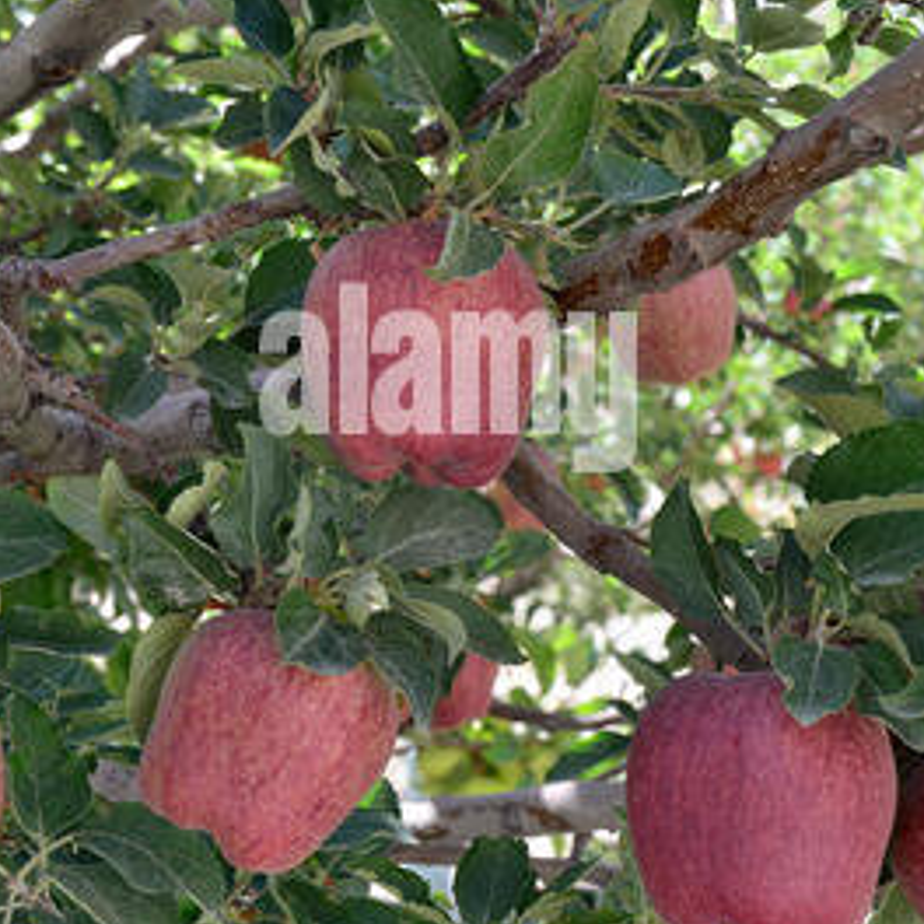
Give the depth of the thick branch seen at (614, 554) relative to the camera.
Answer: 87 cm.
